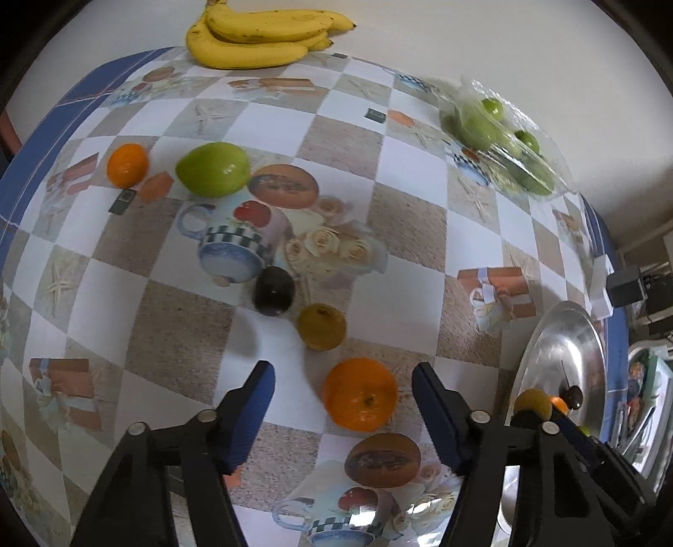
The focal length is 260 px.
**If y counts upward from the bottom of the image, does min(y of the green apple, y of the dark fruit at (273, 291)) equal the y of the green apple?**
no

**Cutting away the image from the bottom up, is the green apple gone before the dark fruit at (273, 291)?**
no

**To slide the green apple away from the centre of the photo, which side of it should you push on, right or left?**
right

